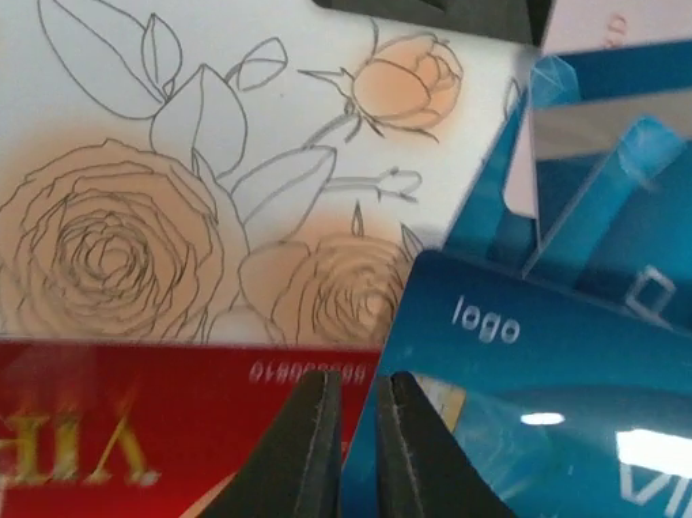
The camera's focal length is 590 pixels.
<question>To tow the red VIP card @ (x=72, y=430) over to the blue VIP card @ (x=669, y=245), which way should the robot drag it, right or left?</question>
<answer>right</answer>
<question>If the arm must stay on the far side of the blue VIP card @ (x=669, y=245) from the red VIP card @ (x=72, y=430), which side of the blue VIP card @ (x=669, y=245) should it be on, right or left?</question>
<answer>right</answer>
<question>Which of the red VIP card @ (x=72, y=430) or the blue VIP card @ (x=669, y=245) leaves more empty space between itself and the top of the image?</question>
<answer>the red VIP card</answer>
